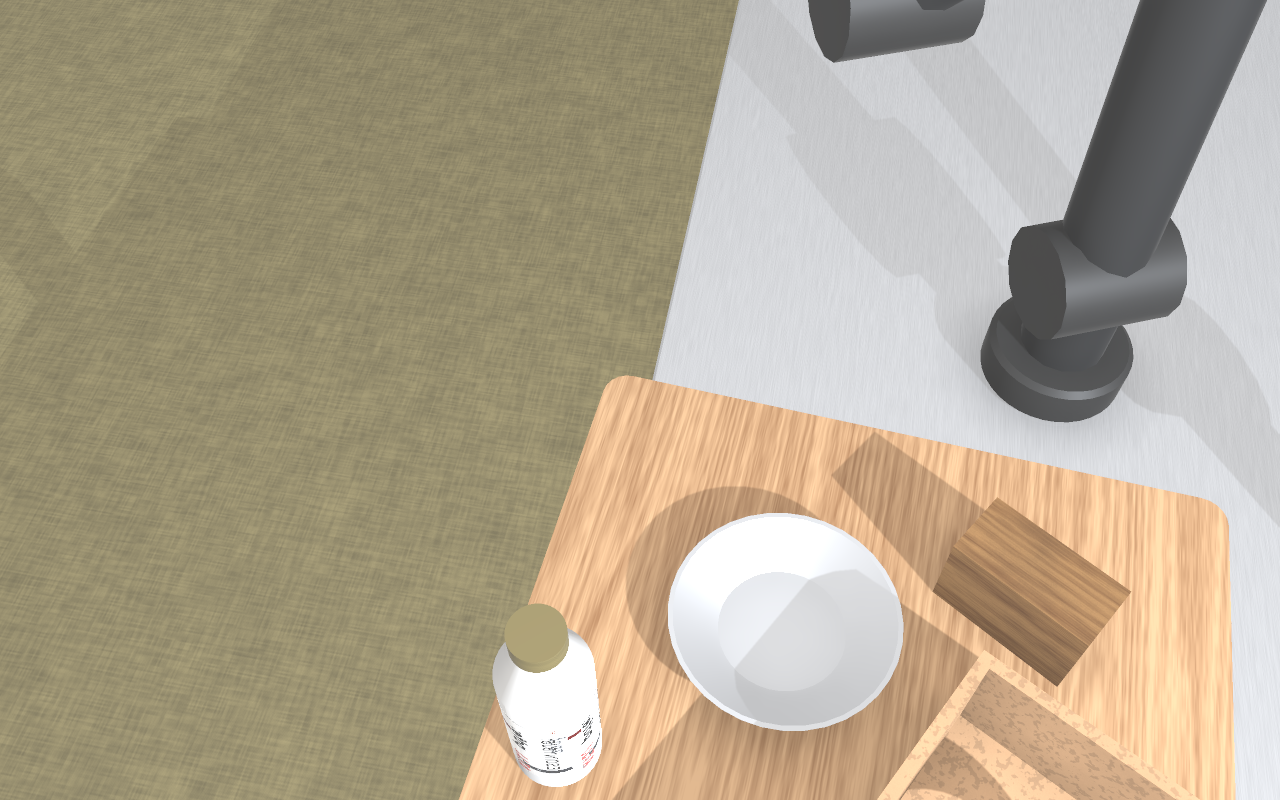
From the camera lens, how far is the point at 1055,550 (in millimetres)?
677

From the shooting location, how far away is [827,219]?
91.6 cm

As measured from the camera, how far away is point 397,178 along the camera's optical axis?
2.109 meters

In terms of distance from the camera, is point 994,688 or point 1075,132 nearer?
point 994,688

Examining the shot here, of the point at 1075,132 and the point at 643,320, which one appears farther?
the point at 643,320

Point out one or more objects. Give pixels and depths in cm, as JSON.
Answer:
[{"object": "bottle", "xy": [548, 697], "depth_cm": 56.3}, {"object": "plate", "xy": [785, 621], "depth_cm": 71.5}]

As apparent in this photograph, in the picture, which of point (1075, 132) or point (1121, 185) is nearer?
point (1121, 185)

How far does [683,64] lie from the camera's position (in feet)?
7.503

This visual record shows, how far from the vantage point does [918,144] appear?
3.165ft

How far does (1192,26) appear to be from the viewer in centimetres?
57.6

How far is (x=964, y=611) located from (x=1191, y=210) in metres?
0.422

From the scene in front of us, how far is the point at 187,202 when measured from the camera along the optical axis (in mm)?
2078

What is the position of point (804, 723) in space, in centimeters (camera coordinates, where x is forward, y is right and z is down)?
(65.8, 9.4, 18.5)

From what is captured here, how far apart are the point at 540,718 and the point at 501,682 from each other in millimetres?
26

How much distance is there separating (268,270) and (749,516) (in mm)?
1467

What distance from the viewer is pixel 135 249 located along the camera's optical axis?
201.3 cm

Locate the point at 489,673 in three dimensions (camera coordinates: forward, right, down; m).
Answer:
(1.563, -0.204, 0.371)

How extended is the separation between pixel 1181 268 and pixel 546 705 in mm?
470
